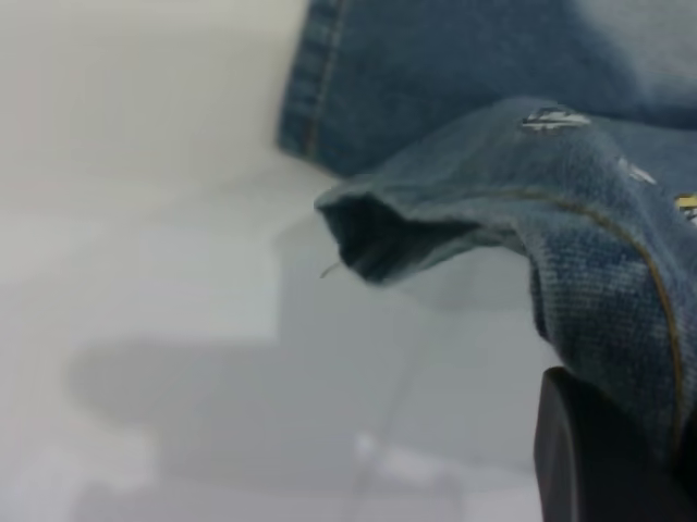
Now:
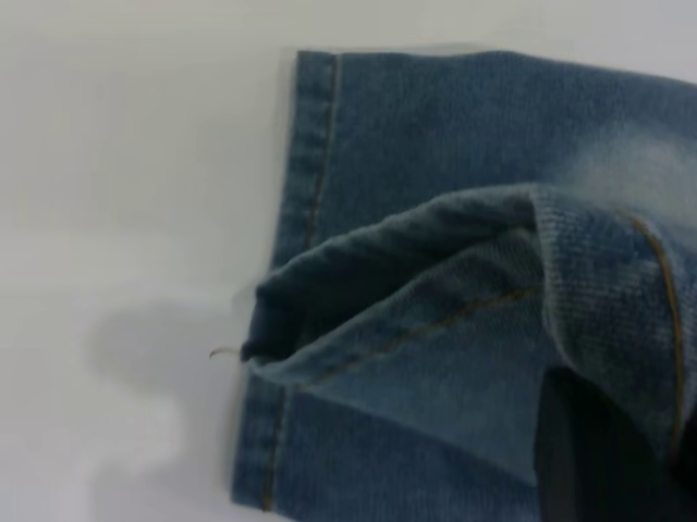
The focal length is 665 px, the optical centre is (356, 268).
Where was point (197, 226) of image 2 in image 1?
out of view
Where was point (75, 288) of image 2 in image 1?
out of view
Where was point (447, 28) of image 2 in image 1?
out of view
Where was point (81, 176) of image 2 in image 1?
out of view
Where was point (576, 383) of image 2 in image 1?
on the gripper
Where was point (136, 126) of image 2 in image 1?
out of view
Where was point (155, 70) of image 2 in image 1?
out of view
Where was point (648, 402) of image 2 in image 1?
on the gripper
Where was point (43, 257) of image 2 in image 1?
out of view
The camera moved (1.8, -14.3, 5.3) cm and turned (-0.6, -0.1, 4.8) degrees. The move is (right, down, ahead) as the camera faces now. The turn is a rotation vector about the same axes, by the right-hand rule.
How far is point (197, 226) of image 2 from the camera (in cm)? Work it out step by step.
Match in image 1: out of view, so can't triangulate
Depth by eye ≈ 27.9 cm
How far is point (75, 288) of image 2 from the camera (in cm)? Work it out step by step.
Match in image 1: out of view, so can't triangulate
Depth by eye ≈ 26.3 cm
